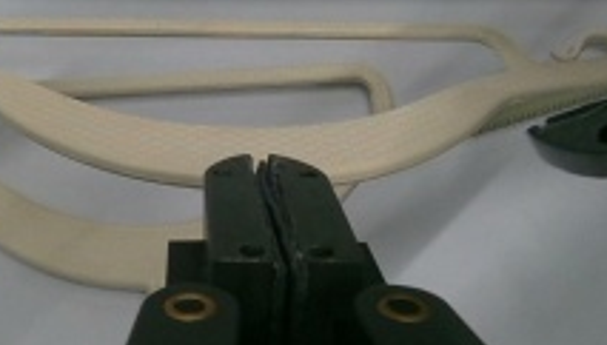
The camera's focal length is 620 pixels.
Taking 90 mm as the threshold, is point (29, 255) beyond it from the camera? yes
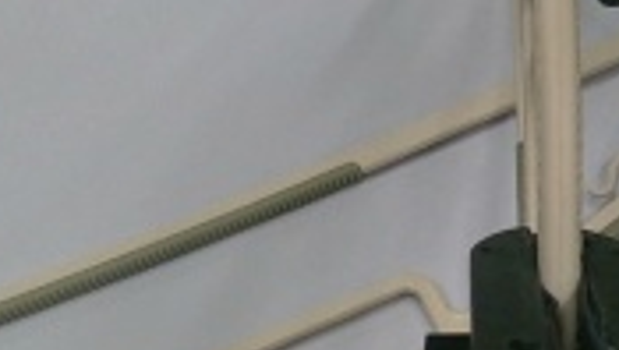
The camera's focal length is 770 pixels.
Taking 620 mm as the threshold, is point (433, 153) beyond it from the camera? no
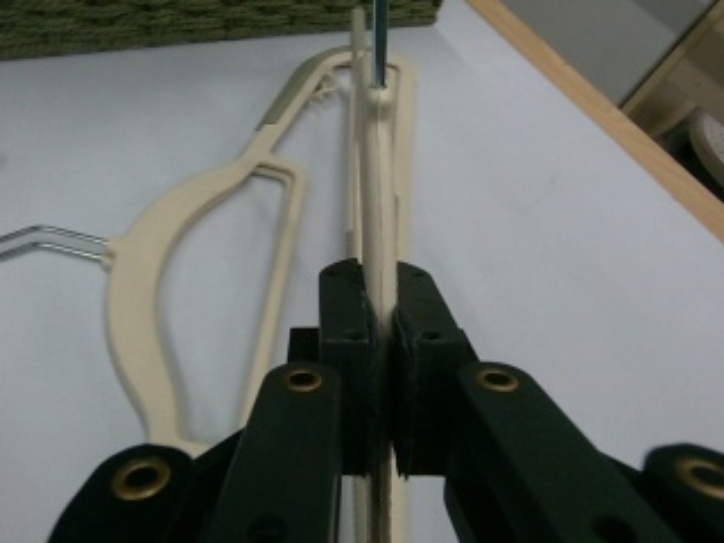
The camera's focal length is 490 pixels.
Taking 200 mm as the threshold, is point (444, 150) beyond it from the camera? yes
